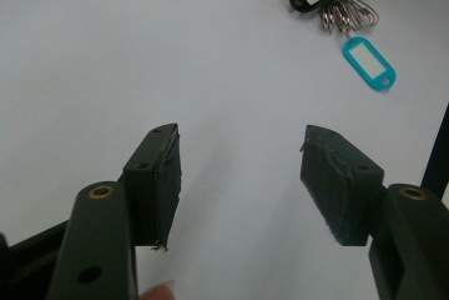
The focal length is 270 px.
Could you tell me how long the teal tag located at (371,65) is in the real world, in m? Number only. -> 0.047
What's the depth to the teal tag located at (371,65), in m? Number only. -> 0.204
